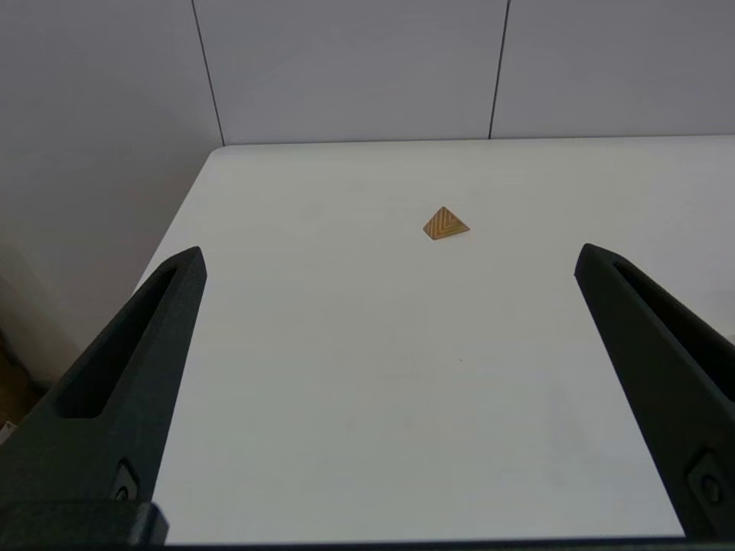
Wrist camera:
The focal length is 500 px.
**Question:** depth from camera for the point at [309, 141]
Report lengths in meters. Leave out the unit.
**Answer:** 0.739

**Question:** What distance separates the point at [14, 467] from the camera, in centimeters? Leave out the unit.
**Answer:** 6.4

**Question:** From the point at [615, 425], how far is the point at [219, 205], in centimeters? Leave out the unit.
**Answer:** 48.2

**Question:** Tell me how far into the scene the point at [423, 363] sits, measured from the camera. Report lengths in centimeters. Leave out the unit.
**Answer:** 41.1

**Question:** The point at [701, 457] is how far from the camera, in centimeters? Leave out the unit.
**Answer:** 7.9

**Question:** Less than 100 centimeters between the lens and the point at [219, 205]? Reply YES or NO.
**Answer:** YES

